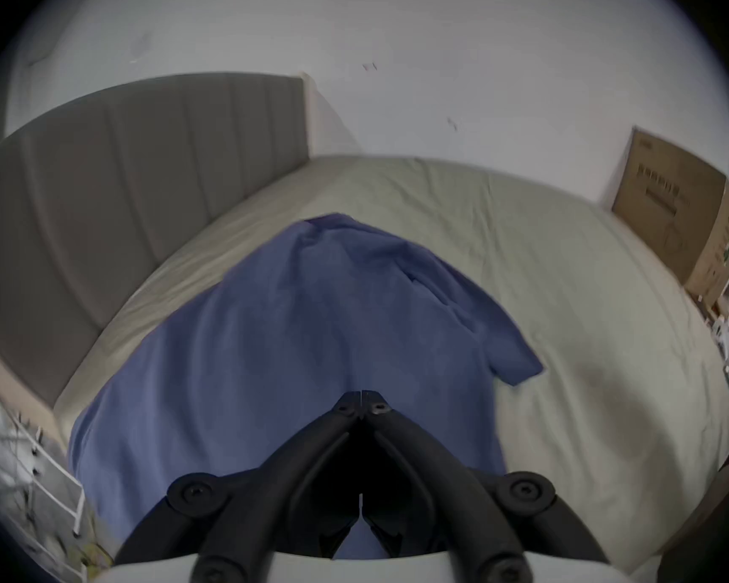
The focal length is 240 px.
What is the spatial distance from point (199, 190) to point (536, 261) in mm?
642

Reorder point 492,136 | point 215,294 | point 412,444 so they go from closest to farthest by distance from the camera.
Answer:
point 412,444
point 215,294
point 492,136

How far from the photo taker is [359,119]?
0.827 meters

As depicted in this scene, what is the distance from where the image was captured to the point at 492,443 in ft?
0.474

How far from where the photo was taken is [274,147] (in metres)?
0.620

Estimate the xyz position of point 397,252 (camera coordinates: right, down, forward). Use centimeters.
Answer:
(4.0, -4.7, 28.1)

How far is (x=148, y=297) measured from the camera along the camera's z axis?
0.264 metres

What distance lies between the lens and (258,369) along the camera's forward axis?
0.186 m

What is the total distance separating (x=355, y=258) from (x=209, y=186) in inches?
15.62

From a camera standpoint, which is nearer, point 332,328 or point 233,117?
point 332,328

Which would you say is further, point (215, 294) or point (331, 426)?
point (215, 294)

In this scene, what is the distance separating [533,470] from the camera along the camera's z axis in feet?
0.405

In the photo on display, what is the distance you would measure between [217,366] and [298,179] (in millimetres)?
570

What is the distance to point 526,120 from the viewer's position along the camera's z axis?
664 millimetres

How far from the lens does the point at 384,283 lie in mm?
261

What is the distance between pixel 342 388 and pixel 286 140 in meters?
0.801

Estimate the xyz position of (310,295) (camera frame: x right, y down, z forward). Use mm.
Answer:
(-56, 4, 249)

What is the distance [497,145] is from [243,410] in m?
1.133

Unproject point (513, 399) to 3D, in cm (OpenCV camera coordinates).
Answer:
(13.0, 9.4, 17.1)

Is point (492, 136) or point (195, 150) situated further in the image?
point (492, 136)

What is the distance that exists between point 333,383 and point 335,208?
35.0 cm

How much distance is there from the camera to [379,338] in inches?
8.37

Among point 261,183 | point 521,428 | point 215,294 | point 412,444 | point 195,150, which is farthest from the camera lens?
point 261,183
